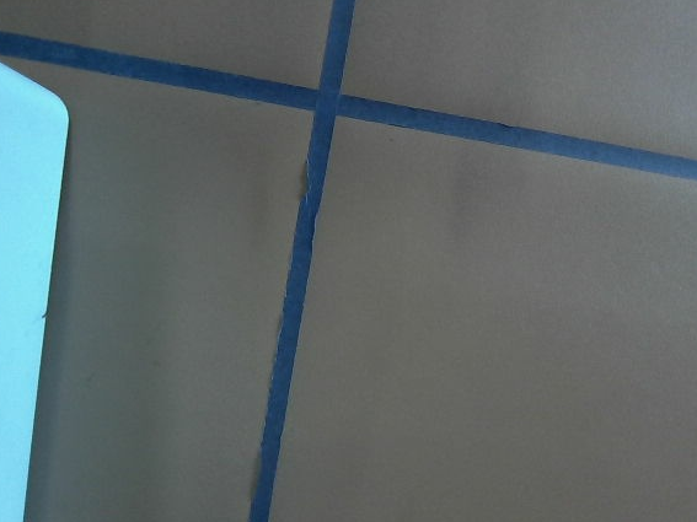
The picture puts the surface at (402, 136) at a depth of 28 cm.
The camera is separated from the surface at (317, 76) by 27 cm.
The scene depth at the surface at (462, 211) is 29 cm.
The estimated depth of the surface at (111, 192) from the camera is 26 cm.
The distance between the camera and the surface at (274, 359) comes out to 29 cm.
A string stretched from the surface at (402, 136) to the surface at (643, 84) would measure 13 cm.
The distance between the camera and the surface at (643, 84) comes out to 29 cm.
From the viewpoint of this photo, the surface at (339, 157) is 27 cm away.
